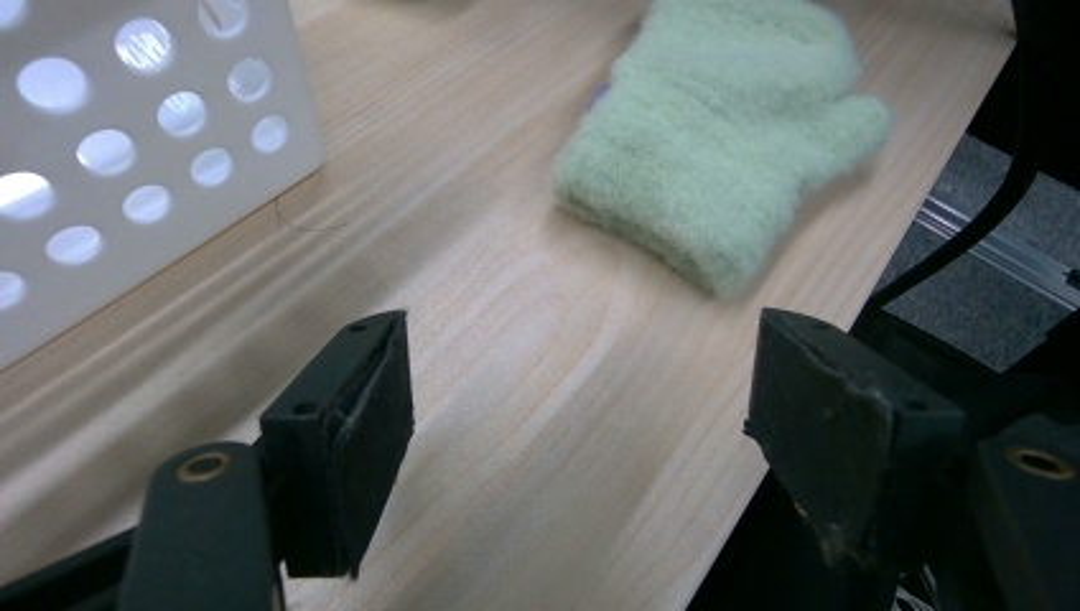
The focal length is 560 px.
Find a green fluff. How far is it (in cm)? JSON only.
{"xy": [729, 123], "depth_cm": 15.5}
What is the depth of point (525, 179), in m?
0.160
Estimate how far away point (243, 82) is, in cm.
11.3
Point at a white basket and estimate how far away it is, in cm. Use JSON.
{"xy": [159, 131], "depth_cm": 10.5}
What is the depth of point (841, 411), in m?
0.071
